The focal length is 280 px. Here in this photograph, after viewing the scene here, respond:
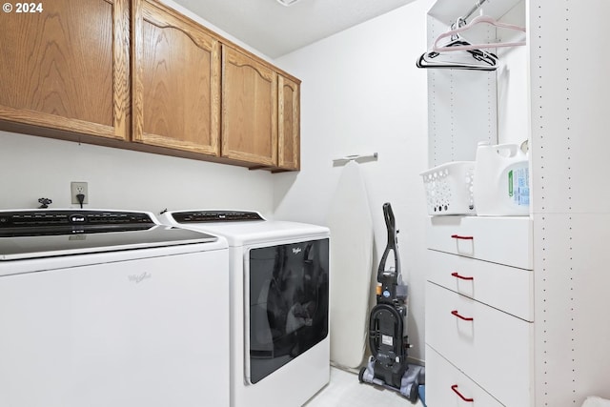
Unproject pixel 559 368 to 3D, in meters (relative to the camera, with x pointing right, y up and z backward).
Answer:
(0.79, -0.51, -0.87)

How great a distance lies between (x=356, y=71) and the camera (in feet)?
7.88

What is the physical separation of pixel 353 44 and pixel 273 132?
1.02m

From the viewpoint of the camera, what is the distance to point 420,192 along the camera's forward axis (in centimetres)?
210

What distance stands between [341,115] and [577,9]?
5.55 ft

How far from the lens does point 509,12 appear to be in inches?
62.0

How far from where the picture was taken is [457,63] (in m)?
1.56

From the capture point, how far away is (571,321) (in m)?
0.88

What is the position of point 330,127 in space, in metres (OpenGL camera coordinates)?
(0.23, 0.69, -2.56)

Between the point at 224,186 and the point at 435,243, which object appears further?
the point at 224,186

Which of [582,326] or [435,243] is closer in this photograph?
[582,326]

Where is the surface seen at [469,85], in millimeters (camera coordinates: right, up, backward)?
(965, 694, -1651)

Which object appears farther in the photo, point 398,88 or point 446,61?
point 398,88

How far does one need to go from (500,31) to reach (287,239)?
5.64 feet

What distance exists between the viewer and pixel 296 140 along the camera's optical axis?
272cm

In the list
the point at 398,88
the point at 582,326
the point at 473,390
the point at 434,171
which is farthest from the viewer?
the point at 398,88

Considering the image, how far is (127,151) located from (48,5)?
2.63 feet

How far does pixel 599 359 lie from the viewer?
2.93 feet

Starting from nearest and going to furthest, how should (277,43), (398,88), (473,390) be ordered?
(473,390)
(398,88)
(277,43)

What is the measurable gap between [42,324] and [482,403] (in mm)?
1502

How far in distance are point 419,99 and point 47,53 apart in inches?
85.4

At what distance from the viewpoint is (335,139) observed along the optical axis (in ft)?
8.29

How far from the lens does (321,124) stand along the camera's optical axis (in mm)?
2611
